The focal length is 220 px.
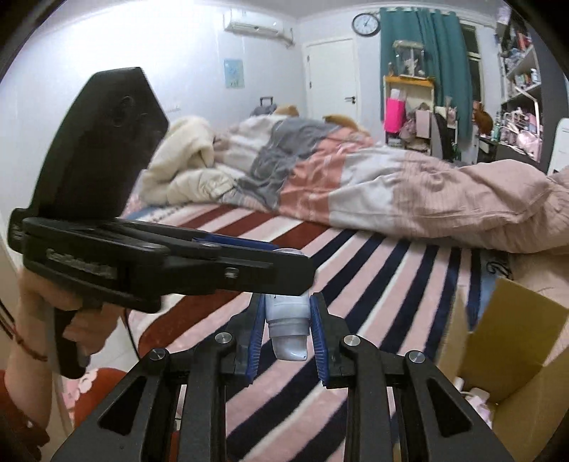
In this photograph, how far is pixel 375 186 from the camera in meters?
0.491

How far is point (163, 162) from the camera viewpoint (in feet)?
2.191

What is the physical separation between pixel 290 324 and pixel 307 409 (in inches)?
7.53

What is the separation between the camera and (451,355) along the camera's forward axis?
22.6 centimetres

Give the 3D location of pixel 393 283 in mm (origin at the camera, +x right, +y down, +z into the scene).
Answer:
(206, 78, 373)

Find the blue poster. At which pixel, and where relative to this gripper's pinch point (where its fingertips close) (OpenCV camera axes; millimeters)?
[234, 73], offset (-590, -2054, 1874)

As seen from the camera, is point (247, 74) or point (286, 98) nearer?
point (247, 74)

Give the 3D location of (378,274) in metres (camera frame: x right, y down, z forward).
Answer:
(0.183, 0.063, 0.396)

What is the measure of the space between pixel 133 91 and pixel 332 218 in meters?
0.510

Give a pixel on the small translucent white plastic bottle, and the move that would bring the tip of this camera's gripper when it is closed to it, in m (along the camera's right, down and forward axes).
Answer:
(287, 321), offset (0.001, 0.002, -0.026)

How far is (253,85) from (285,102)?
59.3cm

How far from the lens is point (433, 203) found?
1.290 ft

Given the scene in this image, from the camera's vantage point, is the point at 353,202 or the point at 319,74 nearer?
the point at 353,202

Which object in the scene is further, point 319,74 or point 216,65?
point 319,74

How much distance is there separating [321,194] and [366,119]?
8.940 ft

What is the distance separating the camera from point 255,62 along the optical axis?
210.1cm

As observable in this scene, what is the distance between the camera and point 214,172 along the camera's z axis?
70.1 cm

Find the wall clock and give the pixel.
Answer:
(366, 24)

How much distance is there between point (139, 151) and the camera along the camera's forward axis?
0.321 feet

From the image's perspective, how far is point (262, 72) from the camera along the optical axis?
2.233m
